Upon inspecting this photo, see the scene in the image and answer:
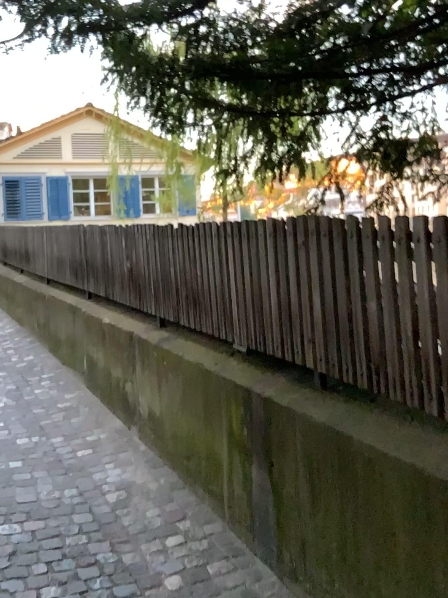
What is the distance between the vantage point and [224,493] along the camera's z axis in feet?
10.5

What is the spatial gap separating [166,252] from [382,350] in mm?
1967

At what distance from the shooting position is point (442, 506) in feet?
5.94

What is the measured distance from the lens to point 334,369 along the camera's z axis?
2454mm

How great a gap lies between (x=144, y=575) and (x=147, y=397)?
143 centimetres

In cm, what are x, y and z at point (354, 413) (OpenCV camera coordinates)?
(43, 38, 229)

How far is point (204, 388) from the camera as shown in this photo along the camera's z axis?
3.33 metres

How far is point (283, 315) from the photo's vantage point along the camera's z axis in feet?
9.04

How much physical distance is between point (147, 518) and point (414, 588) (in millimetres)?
1640

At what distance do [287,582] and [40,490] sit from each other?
1.57 meters

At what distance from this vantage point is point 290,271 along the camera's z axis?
2673 millimetres

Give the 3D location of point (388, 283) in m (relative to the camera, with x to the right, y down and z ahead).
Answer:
(0.51, -0.05, 2.12)

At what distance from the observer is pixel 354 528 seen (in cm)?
220

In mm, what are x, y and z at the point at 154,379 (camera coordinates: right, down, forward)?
(-411, 470, 4026)

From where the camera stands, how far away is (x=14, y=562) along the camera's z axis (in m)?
2.89

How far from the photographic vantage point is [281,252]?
273 centimetres
